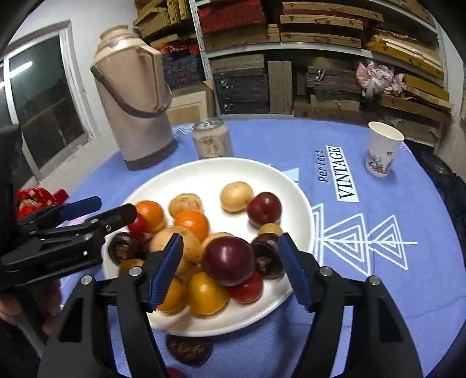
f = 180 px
0.75 inches of clearance, enough for the dark red plum? (Y/N) -> N
Could you work out the distance between the dark red plum at (229, 259) and the white plate at (204, 169)? -> about 7.9 inches
